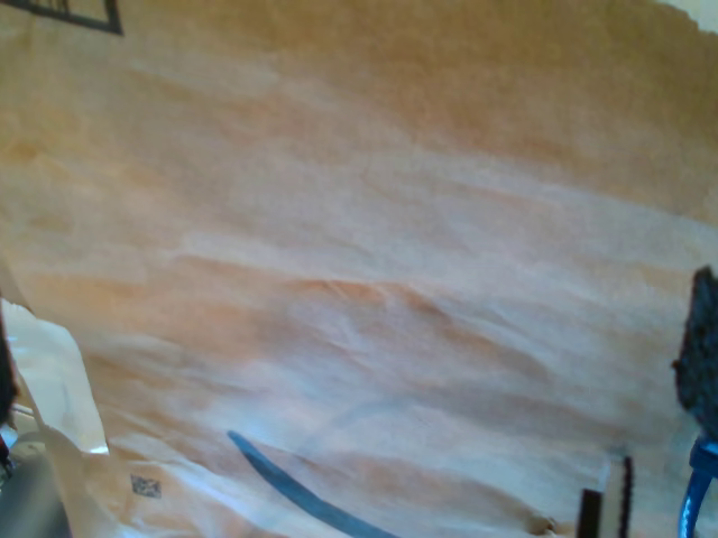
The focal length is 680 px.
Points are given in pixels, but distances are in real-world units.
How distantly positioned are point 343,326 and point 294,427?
3.46 inches

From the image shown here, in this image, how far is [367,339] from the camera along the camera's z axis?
247mm

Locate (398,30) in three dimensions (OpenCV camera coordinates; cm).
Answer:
(1.0, -5.5, 15.5)

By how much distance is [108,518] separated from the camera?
469 millimetres

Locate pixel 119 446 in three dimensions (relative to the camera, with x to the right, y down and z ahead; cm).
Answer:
(-13.3, 9.7, 38.5)

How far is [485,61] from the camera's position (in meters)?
0.153

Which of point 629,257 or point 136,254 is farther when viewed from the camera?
point 136,254

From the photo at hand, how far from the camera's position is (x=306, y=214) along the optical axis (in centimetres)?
21.0

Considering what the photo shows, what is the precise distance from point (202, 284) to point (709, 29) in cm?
18.5

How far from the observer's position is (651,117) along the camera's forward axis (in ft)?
0.493

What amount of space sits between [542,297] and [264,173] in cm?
9.0

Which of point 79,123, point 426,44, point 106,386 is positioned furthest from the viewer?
point 106,386

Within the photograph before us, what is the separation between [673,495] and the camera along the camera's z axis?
0.248 m

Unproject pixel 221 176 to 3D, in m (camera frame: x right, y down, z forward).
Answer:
(-0.042, -0.030, 0.211)

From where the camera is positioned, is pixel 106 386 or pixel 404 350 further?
pixel 106 386

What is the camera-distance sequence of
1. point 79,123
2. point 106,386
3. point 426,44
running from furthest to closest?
point 106,386
point 79,123
point 426,44

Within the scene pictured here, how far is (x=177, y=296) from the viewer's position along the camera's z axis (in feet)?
0.890

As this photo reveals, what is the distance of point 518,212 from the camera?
18.1 centimetres

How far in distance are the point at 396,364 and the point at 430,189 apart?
8.7 centimetres

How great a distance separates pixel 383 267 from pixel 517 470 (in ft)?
0.376

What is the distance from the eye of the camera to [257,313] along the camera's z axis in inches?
10.24

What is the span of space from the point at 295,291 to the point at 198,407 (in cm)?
11.8
